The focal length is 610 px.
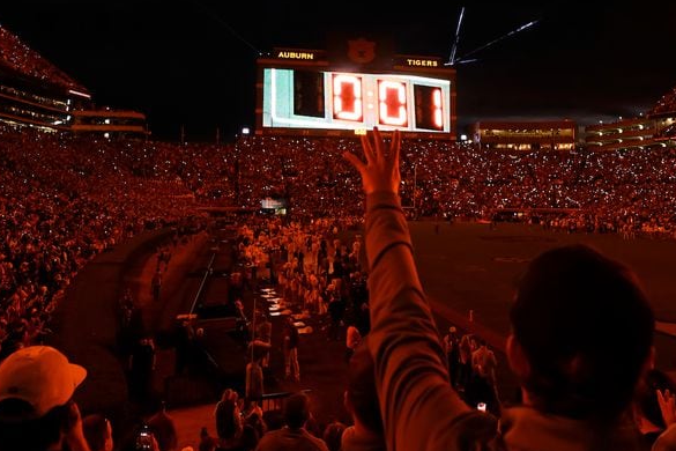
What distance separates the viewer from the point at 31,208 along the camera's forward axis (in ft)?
96.7

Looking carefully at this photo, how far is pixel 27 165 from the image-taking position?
4313 cm

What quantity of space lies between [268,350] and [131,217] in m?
29.7

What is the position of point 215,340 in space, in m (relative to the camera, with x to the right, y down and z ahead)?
(-2.81, 2.58, 15.01)

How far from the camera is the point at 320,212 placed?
5632 cm

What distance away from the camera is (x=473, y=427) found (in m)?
1.15

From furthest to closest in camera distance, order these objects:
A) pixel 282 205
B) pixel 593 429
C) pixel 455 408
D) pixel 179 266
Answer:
pixel 282 205 > pixel 179 266 > pixel 455 408 > pixel 593 429

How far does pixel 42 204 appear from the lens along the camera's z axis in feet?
104

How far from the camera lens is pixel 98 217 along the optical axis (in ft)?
110

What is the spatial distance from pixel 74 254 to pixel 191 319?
10934mm

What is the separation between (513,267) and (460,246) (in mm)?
8078

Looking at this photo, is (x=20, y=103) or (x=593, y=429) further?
(x=20, y=103)

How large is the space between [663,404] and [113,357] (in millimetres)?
11380

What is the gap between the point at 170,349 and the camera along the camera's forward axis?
1499cm

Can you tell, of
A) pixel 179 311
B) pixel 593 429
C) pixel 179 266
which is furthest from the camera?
pixel 179 266

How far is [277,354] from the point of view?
14.4 metres

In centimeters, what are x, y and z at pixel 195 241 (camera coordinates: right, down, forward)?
(-757, 64, 3387)

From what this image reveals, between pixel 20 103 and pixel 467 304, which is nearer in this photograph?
pixel 467 304

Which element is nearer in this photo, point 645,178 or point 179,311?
point 179,311

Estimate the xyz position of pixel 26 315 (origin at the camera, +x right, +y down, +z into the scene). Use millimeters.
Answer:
(-6574, 1789, 13773)

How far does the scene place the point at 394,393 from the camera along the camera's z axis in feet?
4.42

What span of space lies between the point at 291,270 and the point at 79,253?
8575mm

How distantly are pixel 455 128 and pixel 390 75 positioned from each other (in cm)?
159
